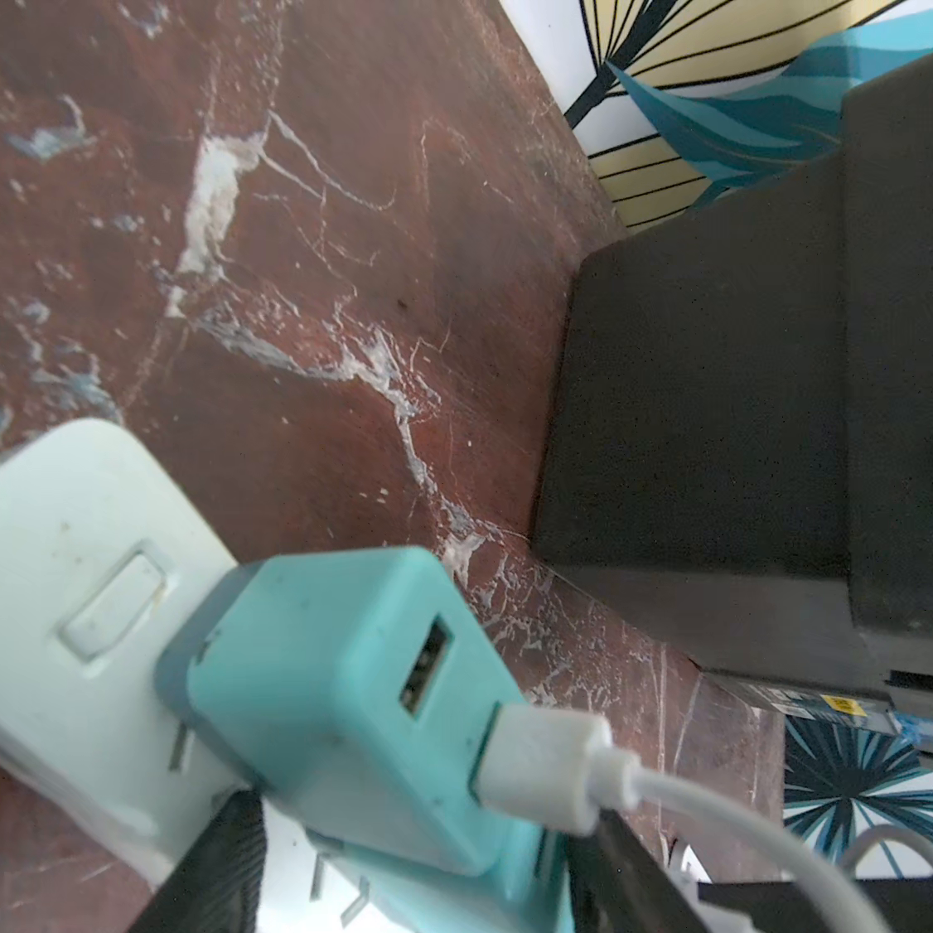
Question: Should the end effector go left or right so it's aligned with the white USB plug seen at [541, 761]?
Answer: right

Question: left/right + up/down from the tool axis to the white power strip seen at [20, 550]
Answer: 2.0 inches to the left, 2.0 inches up

Question: How do I get my jaws over to the teal charger seen at [330, 688]? Need all three directions.
Answer: 0.4 inches to the left, 1.6 inches up, 0.6 inches back

